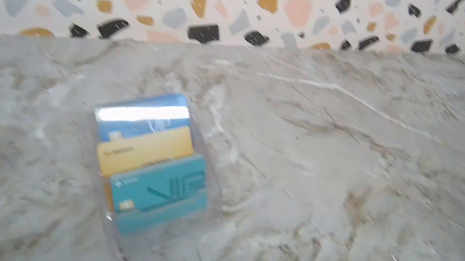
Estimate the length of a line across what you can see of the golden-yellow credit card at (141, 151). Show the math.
Actual span: about 8.5 cm
Opposite edges: (99, 160), (192, 142)
Span in the image = sqrt((192 - 99)^2 + (160 - 142)^2) = 95 px
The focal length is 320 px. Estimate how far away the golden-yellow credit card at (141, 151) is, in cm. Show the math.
Depth = focal length * actual span / span in the image = 320 * 8.5 / 95 = 28.6 cm
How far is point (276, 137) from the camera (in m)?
0.432
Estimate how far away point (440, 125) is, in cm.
53.5
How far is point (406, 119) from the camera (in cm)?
52.8
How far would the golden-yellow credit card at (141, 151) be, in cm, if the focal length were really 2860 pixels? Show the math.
Depth = focal length * actual span / span in the image = 2860 * 8.5 / 95 = 255.9 cm
